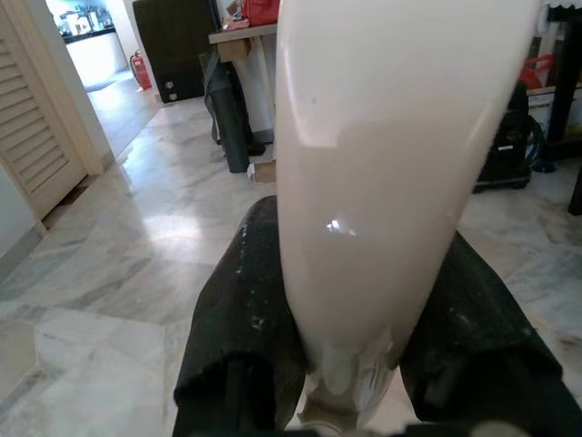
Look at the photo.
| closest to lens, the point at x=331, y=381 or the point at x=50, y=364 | The point at x=331, y=381. |
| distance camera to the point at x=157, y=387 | 95.3 cm. |
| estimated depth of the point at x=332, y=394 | 7.1 cm. |
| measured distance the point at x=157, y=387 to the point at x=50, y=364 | 37.2 cm. |
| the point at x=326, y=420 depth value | 7.5 cm. |
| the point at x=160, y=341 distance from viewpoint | 107.2 cm. |
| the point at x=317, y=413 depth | 7.5 cm. |
